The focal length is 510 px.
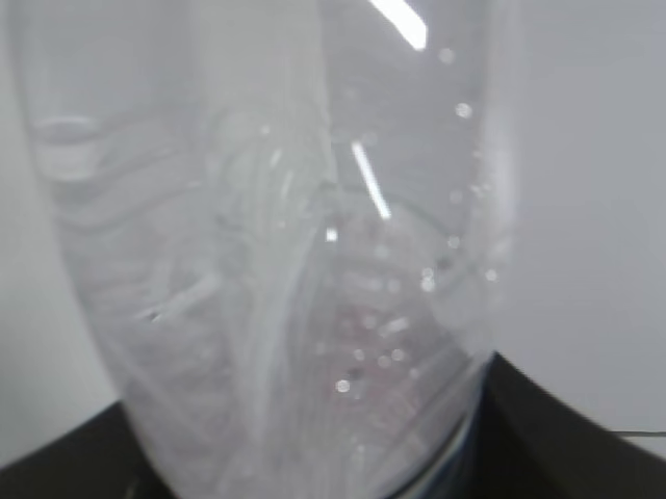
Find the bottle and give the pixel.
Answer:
(281, 270)

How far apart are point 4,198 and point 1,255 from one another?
23 millimetres

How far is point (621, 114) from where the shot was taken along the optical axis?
335 millimetres

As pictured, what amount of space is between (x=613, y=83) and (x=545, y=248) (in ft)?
0.376

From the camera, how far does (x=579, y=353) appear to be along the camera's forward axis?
359 millimetres

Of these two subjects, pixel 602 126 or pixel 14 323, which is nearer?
pixel 14 323

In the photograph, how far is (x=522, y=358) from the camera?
35.7cm

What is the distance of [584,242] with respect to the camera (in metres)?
0.345

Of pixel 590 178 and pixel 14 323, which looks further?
pixel 590 178

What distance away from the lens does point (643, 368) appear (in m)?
0.359

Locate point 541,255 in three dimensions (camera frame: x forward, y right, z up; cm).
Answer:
(34.7, 14.0, -1.7)

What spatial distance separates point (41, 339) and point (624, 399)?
0.366m

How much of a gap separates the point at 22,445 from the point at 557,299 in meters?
0.315

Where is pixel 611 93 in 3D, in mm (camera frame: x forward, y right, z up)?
(334, 179, 89)

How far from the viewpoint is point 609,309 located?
0.351m

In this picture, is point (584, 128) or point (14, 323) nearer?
point (14, 323)

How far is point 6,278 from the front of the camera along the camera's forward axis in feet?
0.674

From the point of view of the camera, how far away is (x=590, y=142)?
338mm
